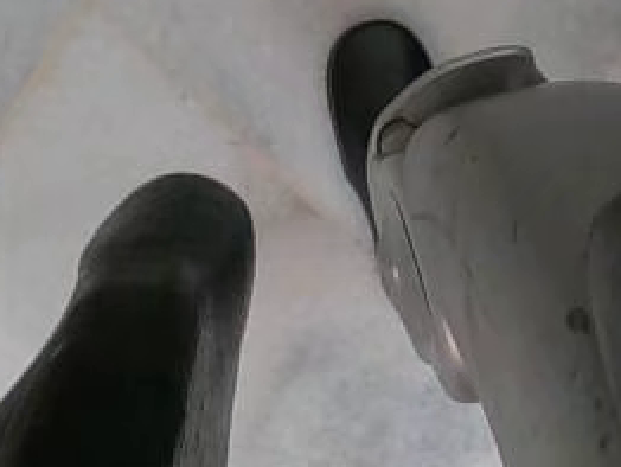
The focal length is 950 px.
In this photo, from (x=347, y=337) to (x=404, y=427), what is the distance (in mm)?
75

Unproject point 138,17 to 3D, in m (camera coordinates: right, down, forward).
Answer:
(-0.104, -0.131, 0.583)

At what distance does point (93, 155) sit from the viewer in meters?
0.604

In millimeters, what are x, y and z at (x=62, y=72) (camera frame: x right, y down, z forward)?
(-152, -99, 591)

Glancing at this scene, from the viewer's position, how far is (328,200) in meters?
0.611

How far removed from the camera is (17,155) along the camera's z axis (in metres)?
0.605

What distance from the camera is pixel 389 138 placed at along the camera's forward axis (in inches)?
14.38

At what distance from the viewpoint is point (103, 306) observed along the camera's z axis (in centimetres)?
7.5

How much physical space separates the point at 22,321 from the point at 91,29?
0.195 meters

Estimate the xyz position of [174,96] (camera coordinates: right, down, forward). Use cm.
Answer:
(-8.4, -8.5, 59.4)

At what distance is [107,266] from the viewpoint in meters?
0.082

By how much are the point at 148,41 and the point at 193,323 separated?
0.536m

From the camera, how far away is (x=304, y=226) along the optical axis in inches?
24.20

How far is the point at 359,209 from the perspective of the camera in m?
0.612

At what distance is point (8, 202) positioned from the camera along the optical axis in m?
0.613
